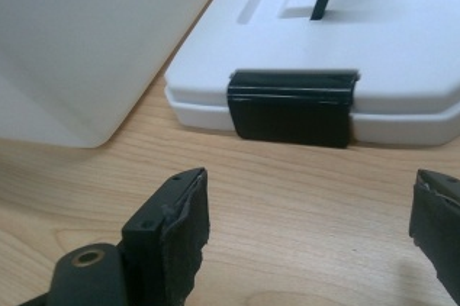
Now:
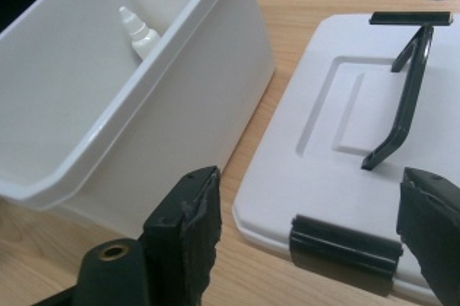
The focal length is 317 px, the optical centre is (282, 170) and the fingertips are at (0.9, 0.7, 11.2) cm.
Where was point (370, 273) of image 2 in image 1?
[324, 109]
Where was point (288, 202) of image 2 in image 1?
[227, 62]
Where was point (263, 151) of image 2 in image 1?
[201, 25]
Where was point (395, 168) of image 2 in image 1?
[348, 13]
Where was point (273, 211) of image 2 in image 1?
[210, 71]
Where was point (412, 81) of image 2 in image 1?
out of view
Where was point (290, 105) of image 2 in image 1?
out of view
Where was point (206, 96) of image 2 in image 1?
out of view
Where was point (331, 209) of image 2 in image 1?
[276, 58]
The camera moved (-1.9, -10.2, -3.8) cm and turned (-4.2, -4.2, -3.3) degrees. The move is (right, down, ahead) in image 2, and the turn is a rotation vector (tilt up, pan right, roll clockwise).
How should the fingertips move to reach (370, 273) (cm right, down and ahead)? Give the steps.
In image 1: (324, 109)
Lens distortion: small
With the camera's turn undone = (324, 109) rotated by (4.2, 4.2, 3.3) degrees = (353, 87)
Disparity in y = 87 − 273 = -186 px
Pixels from centre = 87 − 170 = -83 px
Depth = (focal length × move down − pixels from centre × move ahead) / disparity = (317 × (-10.2) − (-83) × (-3.8)) / (-186) = (-3233.4 − 315.4) / (-186) = -3548.8 / (-186) = 19.1 cm
Right of the camera = (x − centre x) × depth / focal length = (370 − 282) × 19.1 / 317 = 5.3 cm
Down from the camera = (y − centre y) × depth / focal length = (273 − 170) × 19.1 / 317 = 6.2 cm
From the fingertips = (right, down, depth) − fingertips = (5.3, 6.2, 19.1) − (0.9, 0.7, 11.2) = (4.4, 5.5, 7.9) cm
If I closed now, would that point be between the fingertips? no
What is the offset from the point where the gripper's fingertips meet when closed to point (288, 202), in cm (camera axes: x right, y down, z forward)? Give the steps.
In image 1: (227, 62)
Lens distortion: small
With the camera's turn undone = (227, 62) rotated by (4.2, 4.2, 3.3) degrees = (257, 34)
Disparity in y = 34 − 202 = -168 px
Pixels from centre = 34 − 170 = -136 px
Depth = (focal length × move down − pixels from centre × move ahead) / disparity = (317 × (-10.2) − (-136) × (-3.8)) / (-168) = (-3233.4 − 516.8) / (-168) = -3750.2 / (-168) = 22.3 cm
Right of the camera = (x − centre x) × depth / focal length = (288 − 282) × 22.3 / 317 = 0.4 cm
Down from the camera = (y − centre y) × depth / focal length = (202 − 170) × 22.3 / 317 = 2.3 cm
From the fingertips = (right, down, depth) − fingertips = (0.4, 2.3, 22.3) − (0.9, 0.7, 11.2) = (-0.5, 1.6, 11.1) cm
If I closed now, would that point be between the fingertips? no
